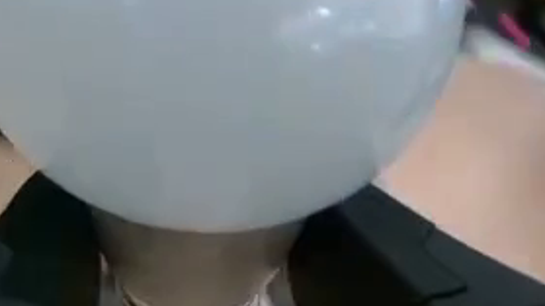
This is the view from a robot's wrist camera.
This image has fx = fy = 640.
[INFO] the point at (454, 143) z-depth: 86.5 cm
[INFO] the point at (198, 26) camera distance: 6.1 cm
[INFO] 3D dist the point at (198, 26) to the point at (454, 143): 83.7 cm
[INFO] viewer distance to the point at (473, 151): 87.4 cm
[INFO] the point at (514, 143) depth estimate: 95.4 cm
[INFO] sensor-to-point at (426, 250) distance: 7.7 cm
